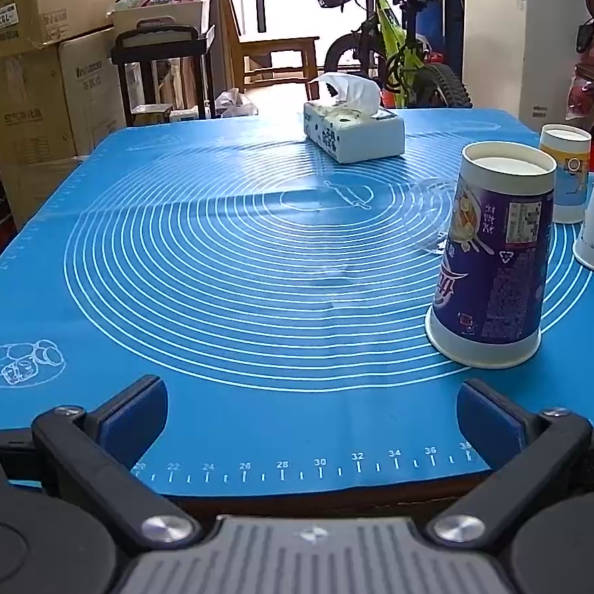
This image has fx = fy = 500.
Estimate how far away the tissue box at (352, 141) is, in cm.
59.4
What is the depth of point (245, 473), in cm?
23.8
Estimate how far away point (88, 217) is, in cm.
50.1
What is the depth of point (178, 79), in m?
1.627
